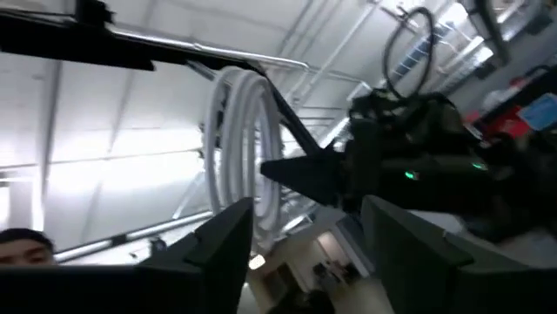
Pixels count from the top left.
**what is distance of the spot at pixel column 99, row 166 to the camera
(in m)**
The image puts the spot at pixel column 99, row 166 at a depth of 2.75 m.

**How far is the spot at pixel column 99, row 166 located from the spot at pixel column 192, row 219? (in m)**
The Euclidean distance from the spot at pixel column 99, row 166 to the spot at pixel column 192, row 219 measures 1.05 m.

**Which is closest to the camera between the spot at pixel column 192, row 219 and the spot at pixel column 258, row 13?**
Between the spot at pixel column 258, row 13 and the spot at pixel column 192, row 219, the nearer to the camera turns out to be the spot at pixel column 258, row 13.

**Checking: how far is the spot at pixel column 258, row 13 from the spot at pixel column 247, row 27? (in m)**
The actual distance between the spot at pixel column 258, row 13 and the spot at pixel column 247, row 27 is close to 0.14 m.

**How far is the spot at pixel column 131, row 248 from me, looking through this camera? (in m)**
The z-distance from the camera to the spot at pixel column 131, row 248 is 4.19 m.

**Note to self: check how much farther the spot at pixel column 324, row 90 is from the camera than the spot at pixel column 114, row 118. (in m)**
Seen from the camera, the spot at pixel column 324, row 90 lies further off than the spot at pixel column 114, row 118 by about 1.20 m.

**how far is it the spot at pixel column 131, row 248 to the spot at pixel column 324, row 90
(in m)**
The Euclidean distance from the spot at pixel column 131, row 248 to the spot at pixel column 324, row 90 measures 3.62 m.

